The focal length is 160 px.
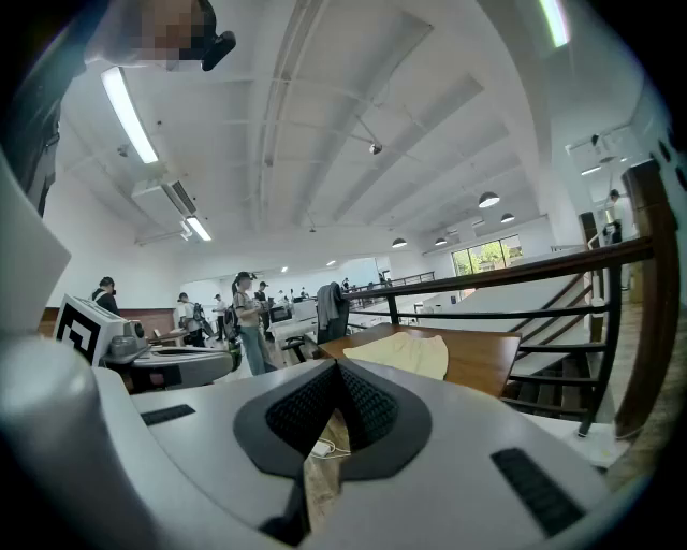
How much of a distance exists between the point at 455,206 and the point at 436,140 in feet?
9.71

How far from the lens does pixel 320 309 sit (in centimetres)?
148.5

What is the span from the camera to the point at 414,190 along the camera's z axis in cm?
388.6

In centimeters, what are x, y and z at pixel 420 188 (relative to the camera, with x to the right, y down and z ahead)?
(209.4, -244.7, 377.1)

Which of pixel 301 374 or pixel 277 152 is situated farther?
pixel 277 152

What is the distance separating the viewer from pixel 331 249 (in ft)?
17.27

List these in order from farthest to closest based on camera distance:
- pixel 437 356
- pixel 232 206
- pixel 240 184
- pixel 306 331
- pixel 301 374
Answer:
pixel 232 206
pixel 240 184
pixel 306 331
pixel 437 356
pixel 301 374

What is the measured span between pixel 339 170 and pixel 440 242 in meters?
4.57

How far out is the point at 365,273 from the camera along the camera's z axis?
578.8 cm

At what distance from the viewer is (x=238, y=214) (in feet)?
11.37

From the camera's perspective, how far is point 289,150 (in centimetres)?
222.7

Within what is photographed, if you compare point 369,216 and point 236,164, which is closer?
point 236,164

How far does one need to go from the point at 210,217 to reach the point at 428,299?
23.055 ft

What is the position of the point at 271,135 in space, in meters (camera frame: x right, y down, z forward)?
(-1.019, -2.035, 1.724)

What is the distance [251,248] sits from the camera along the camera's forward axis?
171.99 inches

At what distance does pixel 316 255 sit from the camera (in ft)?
16.71

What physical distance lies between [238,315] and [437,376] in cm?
186.0

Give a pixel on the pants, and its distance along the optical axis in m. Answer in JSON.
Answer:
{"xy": [408, 353], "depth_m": 0.654}
